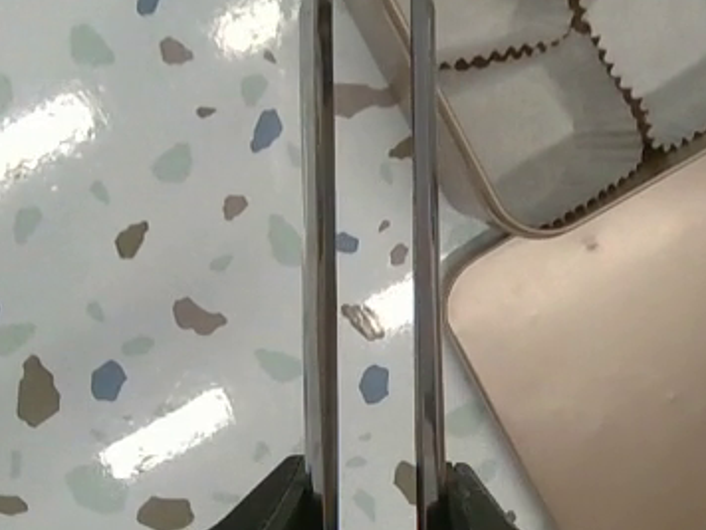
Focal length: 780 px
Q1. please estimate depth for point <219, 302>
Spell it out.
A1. twenty-nine centimetres

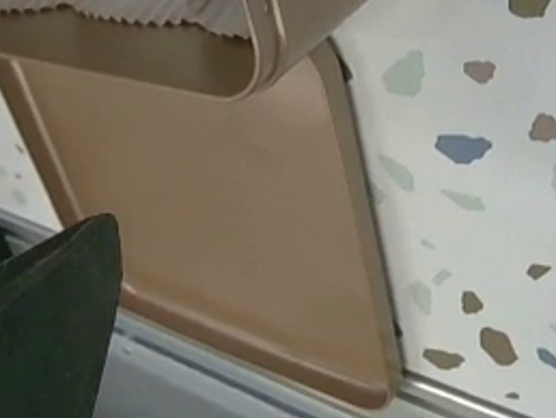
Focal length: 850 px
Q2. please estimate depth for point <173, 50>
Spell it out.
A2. twenty-four centimetres

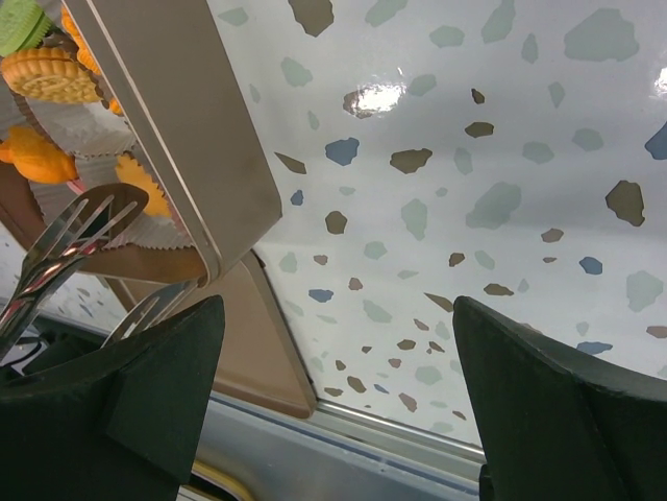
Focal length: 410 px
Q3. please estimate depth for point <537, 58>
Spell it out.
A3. thirteen centimetres

